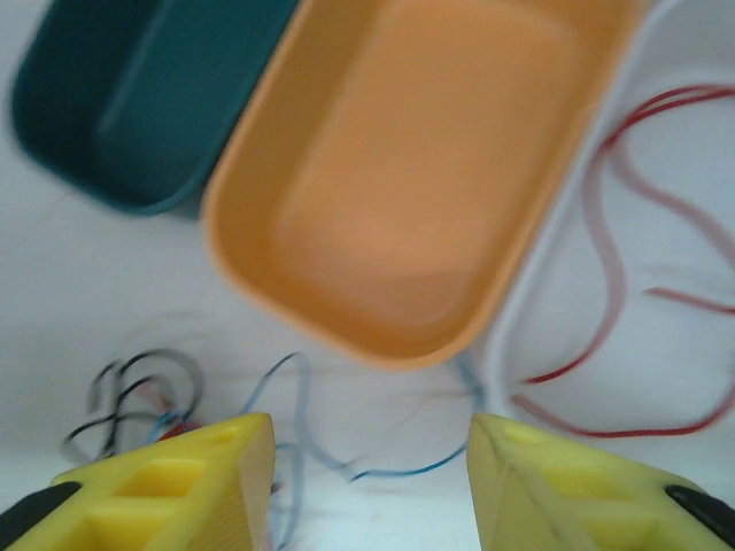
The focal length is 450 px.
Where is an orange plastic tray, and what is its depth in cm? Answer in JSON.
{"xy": [386, 178], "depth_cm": 28.8}
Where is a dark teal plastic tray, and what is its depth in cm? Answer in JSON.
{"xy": [133, 88], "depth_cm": 34.4}
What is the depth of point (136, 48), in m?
0.341
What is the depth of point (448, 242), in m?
0.274
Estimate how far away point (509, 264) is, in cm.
20.5
